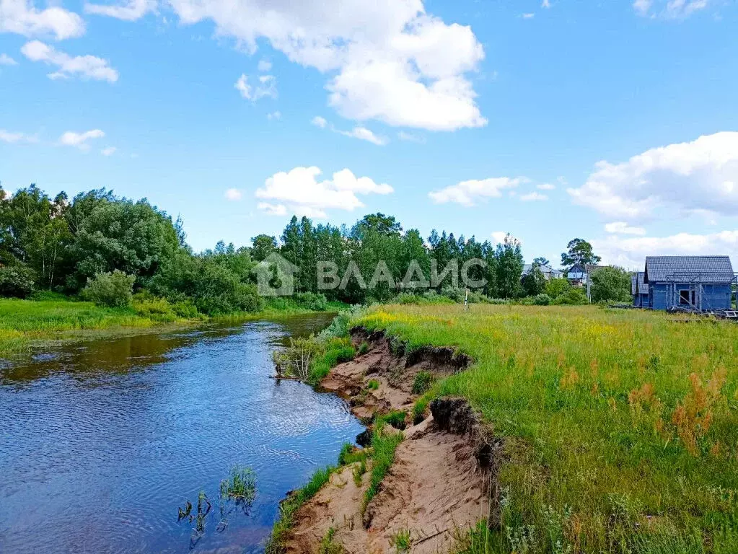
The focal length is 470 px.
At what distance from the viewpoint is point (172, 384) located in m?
17.7

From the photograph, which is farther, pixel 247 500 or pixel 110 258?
pixel 110 258

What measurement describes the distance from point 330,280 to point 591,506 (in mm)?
64863

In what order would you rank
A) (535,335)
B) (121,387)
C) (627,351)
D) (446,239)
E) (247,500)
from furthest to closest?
1. (446,239)
2. (121,387)
3. (535,335)
4. (627,351)
5. (247,500)

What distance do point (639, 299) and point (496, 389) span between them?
48190 mm

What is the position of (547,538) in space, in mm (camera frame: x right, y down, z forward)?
(1536, 2254, 4043)

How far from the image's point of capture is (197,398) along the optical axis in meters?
15.7

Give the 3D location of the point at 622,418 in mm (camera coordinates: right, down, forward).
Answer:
(3424, 1912, 6324)

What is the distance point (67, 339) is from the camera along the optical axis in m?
28.3

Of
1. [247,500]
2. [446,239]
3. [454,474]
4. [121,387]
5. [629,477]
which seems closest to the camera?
[629,477]

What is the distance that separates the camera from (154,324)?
127ft

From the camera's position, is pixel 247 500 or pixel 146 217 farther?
pixel 146 217

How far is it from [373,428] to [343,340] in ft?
39.2

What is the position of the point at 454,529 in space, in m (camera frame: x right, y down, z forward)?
(0.94, 2.78, 5.18)

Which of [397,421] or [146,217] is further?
[146,217]

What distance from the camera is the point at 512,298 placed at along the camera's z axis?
228 feet

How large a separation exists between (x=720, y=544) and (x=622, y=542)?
0.68m

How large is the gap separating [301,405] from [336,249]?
55.6 meters

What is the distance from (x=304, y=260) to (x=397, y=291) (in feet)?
47.0

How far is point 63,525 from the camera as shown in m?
7.80

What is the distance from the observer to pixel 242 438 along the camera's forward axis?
1186 centimetres

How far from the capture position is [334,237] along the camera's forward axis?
71.3m

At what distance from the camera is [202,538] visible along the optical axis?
7.46m
